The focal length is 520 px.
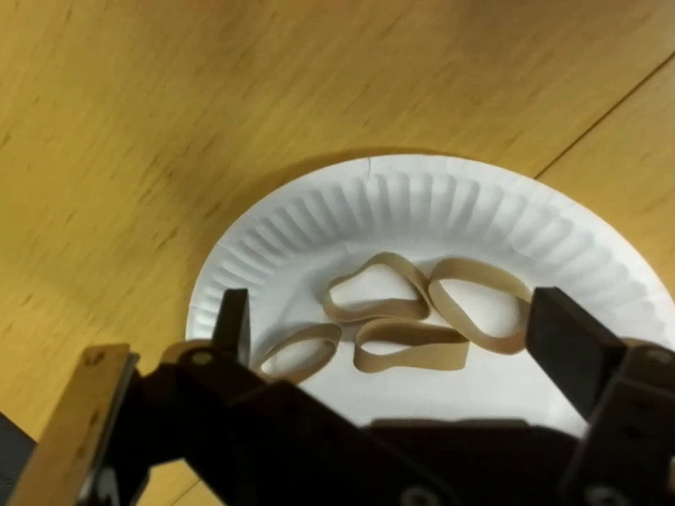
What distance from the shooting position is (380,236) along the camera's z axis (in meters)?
0.233

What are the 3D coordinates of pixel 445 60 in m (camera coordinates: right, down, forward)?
(0.041, -0.074, 0.203)

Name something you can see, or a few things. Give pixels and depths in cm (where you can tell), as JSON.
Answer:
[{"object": "smaller band", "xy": [318, 334]}, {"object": "white paper plate", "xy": [412, 168], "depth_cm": 21.3}, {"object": "wide band", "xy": [423, 358]}]

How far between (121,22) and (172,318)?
0.151m

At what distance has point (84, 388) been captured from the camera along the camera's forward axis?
0.328ft

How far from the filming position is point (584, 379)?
0.133m

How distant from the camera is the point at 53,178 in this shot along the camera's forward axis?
26.5 cm

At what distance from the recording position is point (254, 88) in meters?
0.224

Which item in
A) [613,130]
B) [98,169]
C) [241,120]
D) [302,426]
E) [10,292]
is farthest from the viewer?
[10,292]

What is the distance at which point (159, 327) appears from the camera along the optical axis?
28.6 centimetres

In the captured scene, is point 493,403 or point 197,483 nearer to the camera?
point 493,403

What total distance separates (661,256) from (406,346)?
0.359ft

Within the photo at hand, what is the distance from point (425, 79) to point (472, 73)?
18 millimetres

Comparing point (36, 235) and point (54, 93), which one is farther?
point (36, 235)

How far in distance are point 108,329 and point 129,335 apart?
0.014 m

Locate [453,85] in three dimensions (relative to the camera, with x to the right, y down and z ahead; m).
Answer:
(0.045, -0.066, 0.206)

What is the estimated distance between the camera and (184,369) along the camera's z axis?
0.355 feet

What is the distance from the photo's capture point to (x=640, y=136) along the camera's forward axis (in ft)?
0.647
